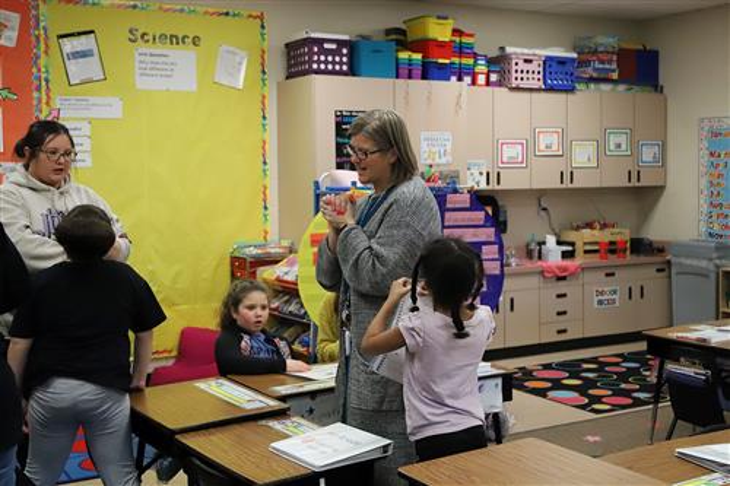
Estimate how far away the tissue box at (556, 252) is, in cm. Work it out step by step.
Endpoints: (541, 252), (571, 253)
Actual span ~ 25.9 cm
Apparent span = sqrt((571 - 541)**2 + (253 - 252)**2) = 30 px
Focal length ~ 880 px
Depth = focal length * actual span / apparent span = 880 * 25.9 / 30 = 759.7 cm
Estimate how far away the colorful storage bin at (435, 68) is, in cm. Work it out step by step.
Endpoints: (422, 70), (451, 70)
Actual span ~ 22.2 cm
Apparent span = 451 - 422 = 29 px
Depth = focal length * actual span / apparent span = 880 * 22.2 / 29 = 673.7 cm
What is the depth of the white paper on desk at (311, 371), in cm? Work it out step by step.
Endpoints: (288, 374), (337, 370)
Actual span ~ 19.6 cm
Apparent span = sqrt((337 - 288)**2 + (374 - 370)**2) = 49 px
Depth = focal length * actual span / apparent span = 880 * 19.6 / 49 = 352.0 cm
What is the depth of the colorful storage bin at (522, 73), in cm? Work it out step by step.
Endpoints: (500, 71), (543, 71)
Actual span ~ 35.3 cm
Apparent span = 543 - 500 = 43 px
Depth = focal length * actual span / apparent span = 880 * 35.3 / 43 = 722.4 cm
